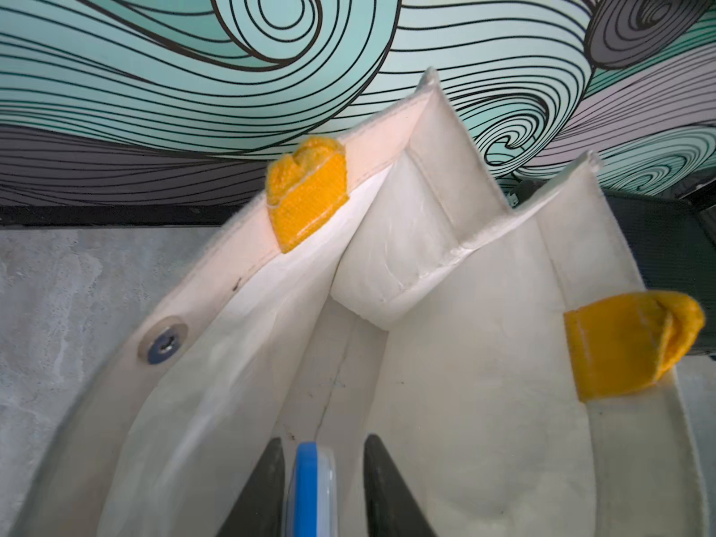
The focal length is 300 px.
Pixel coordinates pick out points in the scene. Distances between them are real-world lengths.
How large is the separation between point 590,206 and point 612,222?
0.011 m

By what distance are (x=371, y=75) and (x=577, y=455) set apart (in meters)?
0.279

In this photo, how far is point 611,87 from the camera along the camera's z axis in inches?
14.16

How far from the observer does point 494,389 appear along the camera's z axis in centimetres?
18.3

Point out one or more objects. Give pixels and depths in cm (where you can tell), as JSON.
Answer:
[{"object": "canvas bag", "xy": [471, 372]}, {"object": "folded gusset", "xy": [393, 260], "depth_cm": 19.5}]

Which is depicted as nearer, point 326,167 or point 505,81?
point 326,167

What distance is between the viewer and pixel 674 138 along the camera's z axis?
18.63 inches

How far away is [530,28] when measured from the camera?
0.903 ft

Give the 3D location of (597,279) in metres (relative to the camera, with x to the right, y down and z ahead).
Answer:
(0.109, 0.005, 0.153)

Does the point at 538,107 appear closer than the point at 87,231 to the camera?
No

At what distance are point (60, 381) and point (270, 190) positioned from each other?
0.892 feet

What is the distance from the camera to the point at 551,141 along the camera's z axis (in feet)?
1.345

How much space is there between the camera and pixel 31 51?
181 millimetres

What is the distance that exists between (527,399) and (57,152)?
0.396m

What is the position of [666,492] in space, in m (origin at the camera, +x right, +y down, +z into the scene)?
(0.106, 0.073, 0.117)

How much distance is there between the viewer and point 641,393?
12.9cm

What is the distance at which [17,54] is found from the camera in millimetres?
180

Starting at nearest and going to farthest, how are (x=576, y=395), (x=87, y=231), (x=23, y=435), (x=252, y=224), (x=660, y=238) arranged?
(x=252, y=224)
(x=576, y=395)
(x=23, y=435)
(x=87, y=231)
(x=660, y=238)
